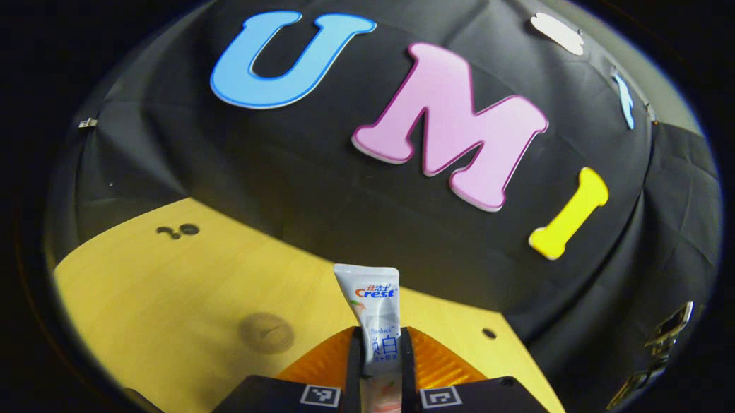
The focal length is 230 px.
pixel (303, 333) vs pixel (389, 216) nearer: pixel (303, 333)
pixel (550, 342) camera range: 48.1 cm
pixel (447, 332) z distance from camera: 45.5 cm
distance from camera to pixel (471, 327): 50.9 cm
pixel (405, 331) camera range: 11.3 cm
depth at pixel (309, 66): 34.9 cm
